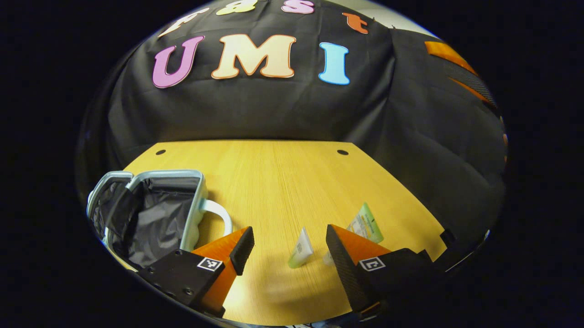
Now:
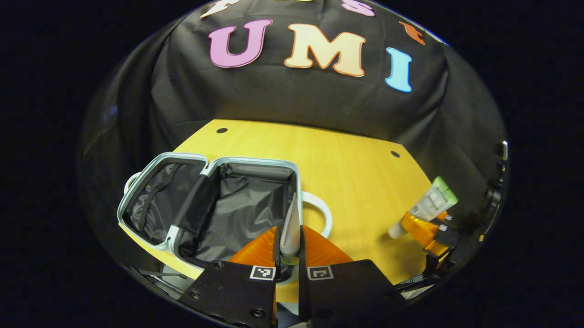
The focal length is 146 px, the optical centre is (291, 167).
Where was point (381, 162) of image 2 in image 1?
[324, 163]
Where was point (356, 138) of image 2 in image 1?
[296, 143]
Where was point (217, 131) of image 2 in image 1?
[156, 153]
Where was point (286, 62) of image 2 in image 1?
[213, 74]
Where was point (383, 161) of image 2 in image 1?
[326, 162]
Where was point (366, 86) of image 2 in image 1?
[298, 86]
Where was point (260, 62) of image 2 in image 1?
[192, 78]
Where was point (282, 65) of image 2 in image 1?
[210, 78]
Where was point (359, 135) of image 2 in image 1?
[300, 141]
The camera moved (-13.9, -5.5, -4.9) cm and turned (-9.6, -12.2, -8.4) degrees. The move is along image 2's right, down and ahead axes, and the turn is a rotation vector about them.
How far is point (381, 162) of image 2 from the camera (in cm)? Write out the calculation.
Match in image 1: (324, 163)
Lens distortion: too large to triangulate
Depth by eye ≈ 52.9 cm
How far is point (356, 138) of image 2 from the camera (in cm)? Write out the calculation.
Match in image 1: (296, 143)
Lens distortion: too large to triangulate
Depth by eye ≈ 67.1 cm
